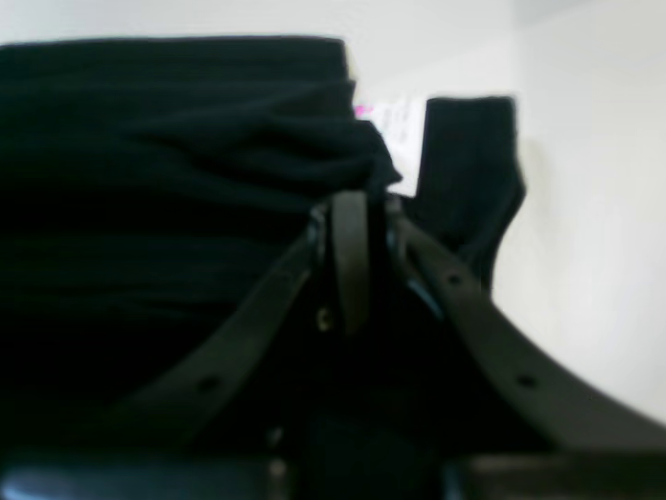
<question>What's the distance to the white label at <402, 136> from the camera position? Use cm.</question>
<answer>Roughly 16.2 cm from the viewpoint.</answer>
<question>point <424, 248> further from lens than point <546, 21>
Return a boolean.</question>
<answer>false</answer>
<question>Could you tell me how far apart the white label at <402, 136> and point <331, 53> really are? Use cm.</question>
<answer>The distance is about 5.5 cm.</answer>
<question>At what distance from the camera does point <109, 37> appear? Use cm.</question>
<answer>18.5 cm or so.</answer>
<question>whether point <494, 328> is farther from the viewer than point <549, 216>
Return a boolean.</question>
<answer>false</answer>
<question>Point <549, 216> and point <424, 248>: distance? Use cm.</question>
<answer>About 11.2 cm.</answer>
<question>Where along the depth axis is point <569, 267>, counting from the camera? Use cm.</question>
<answer>The depth is 16.4 cm.</answer>
